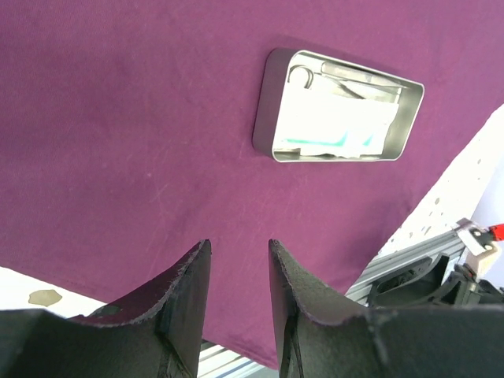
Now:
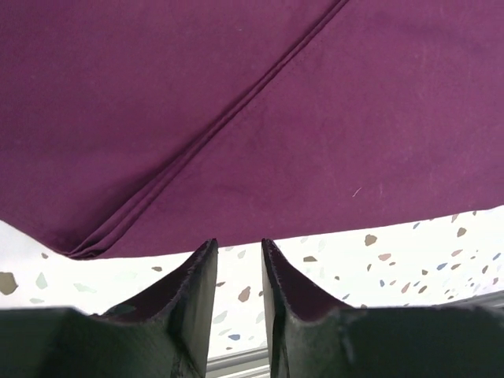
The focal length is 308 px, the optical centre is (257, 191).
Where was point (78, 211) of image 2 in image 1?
out of view
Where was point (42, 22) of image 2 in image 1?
out of view
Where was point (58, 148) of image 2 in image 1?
out of view
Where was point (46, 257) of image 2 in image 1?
out of view
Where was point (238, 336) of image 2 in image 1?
hidden
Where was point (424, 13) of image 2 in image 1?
out of view
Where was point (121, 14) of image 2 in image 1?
out of view
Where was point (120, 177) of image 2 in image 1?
out of view
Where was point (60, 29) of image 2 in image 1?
out of view
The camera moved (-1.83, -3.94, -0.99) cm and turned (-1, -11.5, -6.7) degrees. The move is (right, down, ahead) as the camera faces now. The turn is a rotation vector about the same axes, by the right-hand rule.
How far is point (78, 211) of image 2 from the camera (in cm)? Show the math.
Same point in image 1: out of view, so can't triangulate
Depth by eye: about 19.9 cm
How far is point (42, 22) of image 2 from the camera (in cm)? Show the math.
Same point in image 1: out of view, so can't triangulate
Depth by eye: about 14.9 cm
